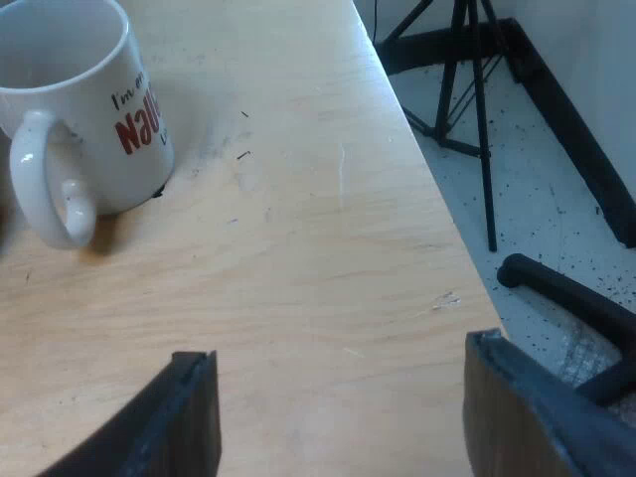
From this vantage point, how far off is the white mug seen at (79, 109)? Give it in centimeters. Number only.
29.4
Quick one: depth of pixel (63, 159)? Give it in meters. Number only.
0.306
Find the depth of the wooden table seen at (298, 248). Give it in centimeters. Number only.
33.9
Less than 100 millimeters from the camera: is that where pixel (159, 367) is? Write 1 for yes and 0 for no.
0
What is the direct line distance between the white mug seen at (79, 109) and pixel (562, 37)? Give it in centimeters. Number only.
122.4
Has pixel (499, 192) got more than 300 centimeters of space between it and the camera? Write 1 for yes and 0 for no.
0
